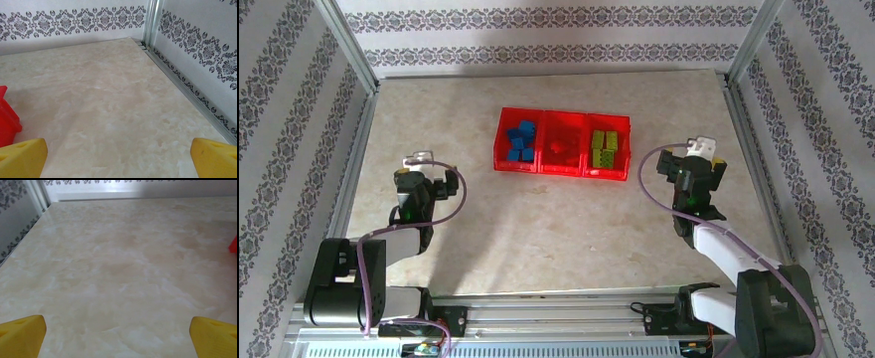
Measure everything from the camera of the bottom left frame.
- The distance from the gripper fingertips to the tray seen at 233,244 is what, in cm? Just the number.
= 26.0
